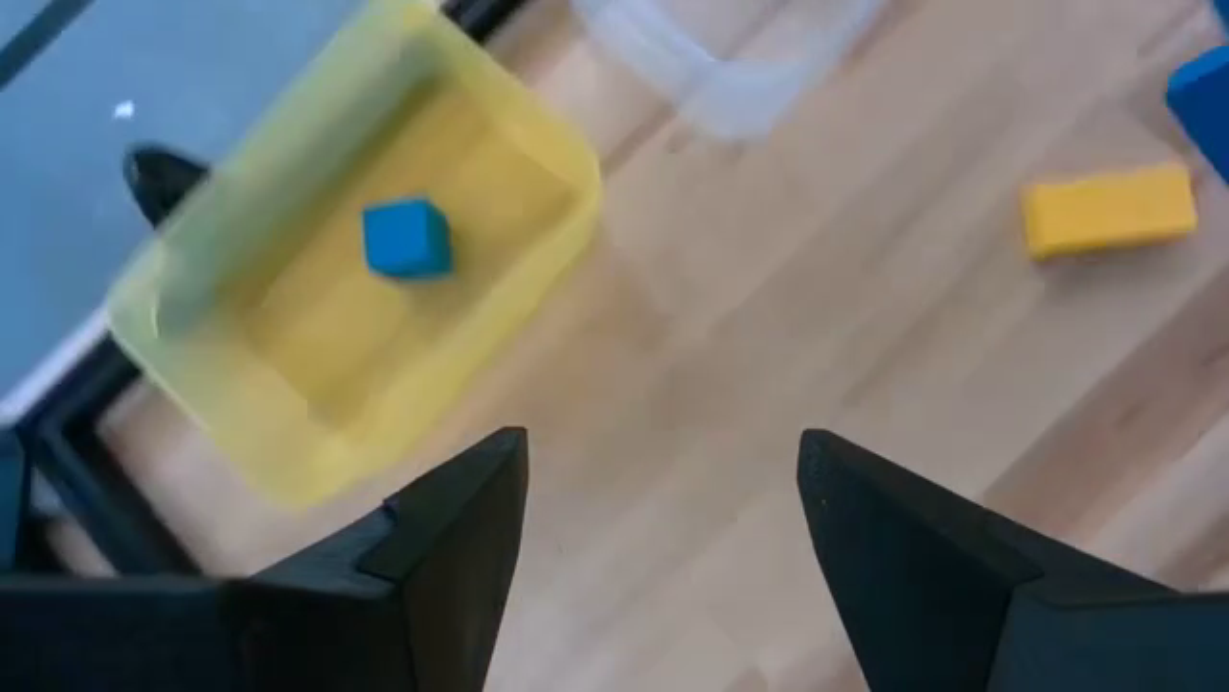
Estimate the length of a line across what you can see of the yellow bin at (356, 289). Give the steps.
Real size ≈ 13.2 cm
Opposite edges: (239, 146), (479, 367)
Size in the image = √((479 − 239)² + (367 − 146)²) = 326 px
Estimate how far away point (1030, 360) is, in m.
0.272
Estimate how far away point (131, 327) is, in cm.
25.7
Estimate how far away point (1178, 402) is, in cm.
26.4
